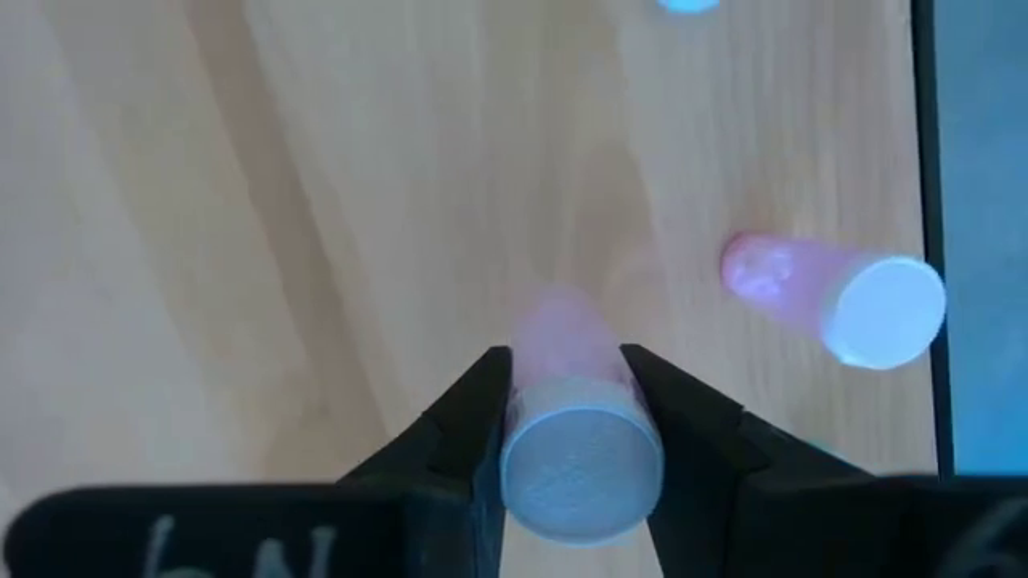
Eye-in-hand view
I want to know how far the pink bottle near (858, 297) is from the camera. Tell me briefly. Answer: The depth is 0.109 metres.
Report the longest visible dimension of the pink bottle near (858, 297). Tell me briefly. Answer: Approximately 0.059 metres.
